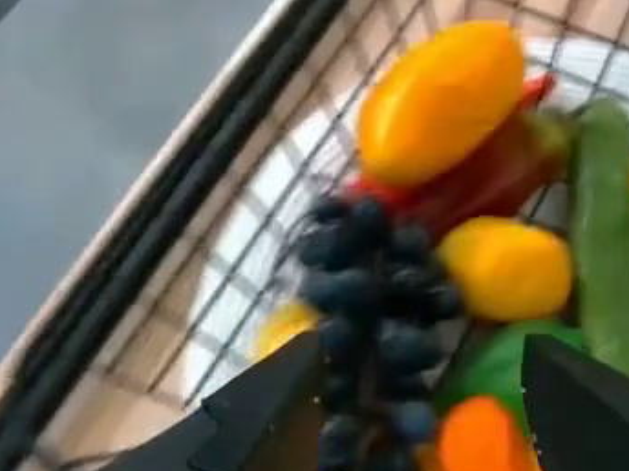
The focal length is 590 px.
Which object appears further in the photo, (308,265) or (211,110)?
(211,110)

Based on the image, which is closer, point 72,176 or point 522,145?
point 522,145

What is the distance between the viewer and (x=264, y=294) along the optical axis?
32.0cm

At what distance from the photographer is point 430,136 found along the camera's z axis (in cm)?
25.7

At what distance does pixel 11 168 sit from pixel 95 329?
132.1 cm

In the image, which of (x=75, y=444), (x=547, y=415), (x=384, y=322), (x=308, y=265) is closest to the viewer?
(x=547, y=415)

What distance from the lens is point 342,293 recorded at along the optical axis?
217 mm

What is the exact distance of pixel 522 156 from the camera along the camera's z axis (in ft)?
0.919

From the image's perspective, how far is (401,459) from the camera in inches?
8.19

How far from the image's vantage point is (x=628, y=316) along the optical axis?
247 mm

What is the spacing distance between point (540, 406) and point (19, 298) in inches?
56.13

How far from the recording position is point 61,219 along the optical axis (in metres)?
1.404

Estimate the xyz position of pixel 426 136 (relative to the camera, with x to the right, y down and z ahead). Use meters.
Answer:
(0.050, -0.043, 0.257)

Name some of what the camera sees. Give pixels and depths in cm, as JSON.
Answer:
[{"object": "green cucumber", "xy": [609, 238], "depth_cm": 26.1}, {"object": "bigger orange-yellow fruit", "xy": [443, 97], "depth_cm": 25.8}]

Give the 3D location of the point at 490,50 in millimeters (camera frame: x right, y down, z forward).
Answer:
(81, -85, 267)

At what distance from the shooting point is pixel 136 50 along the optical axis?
61.45 inches

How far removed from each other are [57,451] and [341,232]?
0.192 metres

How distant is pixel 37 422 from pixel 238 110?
19.8cm
